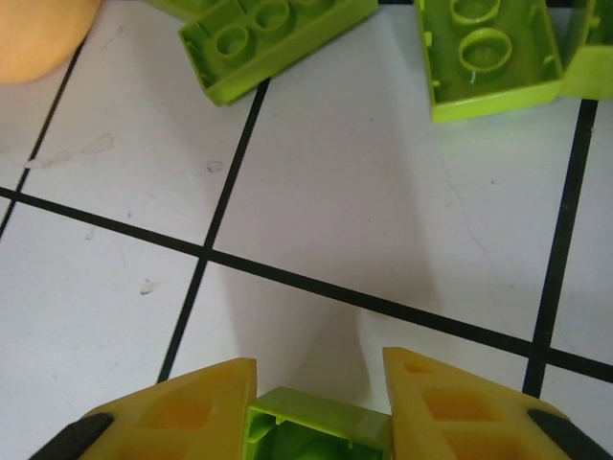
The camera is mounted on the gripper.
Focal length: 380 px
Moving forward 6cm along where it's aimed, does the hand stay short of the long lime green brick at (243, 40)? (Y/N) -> Y
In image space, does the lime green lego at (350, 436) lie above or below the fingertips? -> below
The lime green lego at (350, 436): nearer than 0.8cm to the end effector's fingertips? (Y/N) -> N
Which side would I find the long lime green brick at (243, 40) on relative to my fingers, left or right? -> left
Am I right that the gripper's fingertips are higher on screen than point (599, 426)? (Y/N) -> Y
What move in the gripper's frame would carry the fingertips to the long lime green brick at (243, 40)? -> left 2.4cm; up 7.4cm; forward 8.0cm
